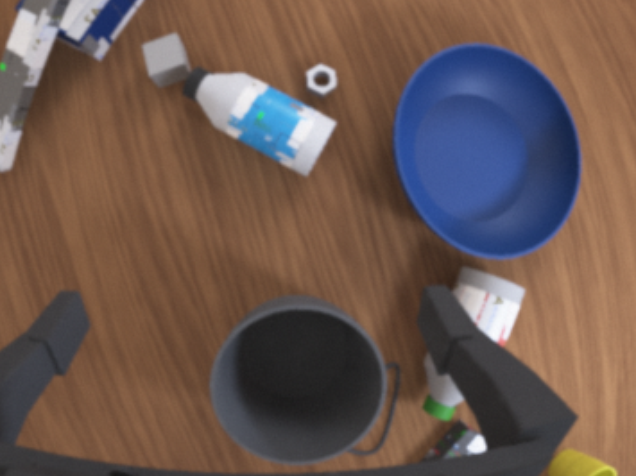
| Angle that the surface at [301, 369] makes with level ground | 0 degrees |
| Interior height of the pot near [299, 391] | 0.099 meters |
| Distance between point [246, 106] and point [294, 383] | 0.249 meters |
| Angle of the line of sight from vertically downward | 5 degrees |
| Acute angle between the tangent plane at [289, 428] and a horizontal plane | 85 degrees |
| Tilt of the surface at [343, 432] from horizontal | 88 degrees |
